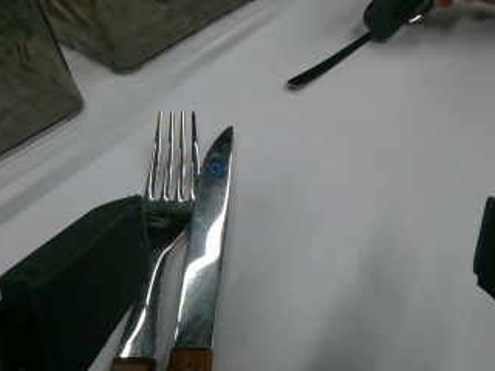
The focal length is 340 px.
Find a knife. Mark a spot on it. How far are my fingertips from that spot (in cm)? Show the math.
Where the fingertips would meet: pixel (310, 207), depth: about 11.4 cm
Knife: pixel (191, 353), depth: about 10.8 cm
Forward = object depth - fingertip depth = 10.8 - 11.4 = -0.6 cm
Right of the fingertips: about -3.9 cm
Down from the fingertips: about 4.7 cm
Total distance = sqrt(forward^2 + right^2 + down^2) = sqrt((-0.6)^2 + (-3.9)^2 + 4.7^2) = 6.1 cm
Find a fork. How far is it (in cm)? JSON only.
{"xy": [169, 203], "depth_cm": 14.8}
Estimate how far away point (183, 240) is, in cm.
13.9
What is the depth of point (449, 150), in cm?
18.9
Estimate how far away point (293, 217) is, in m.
0.15
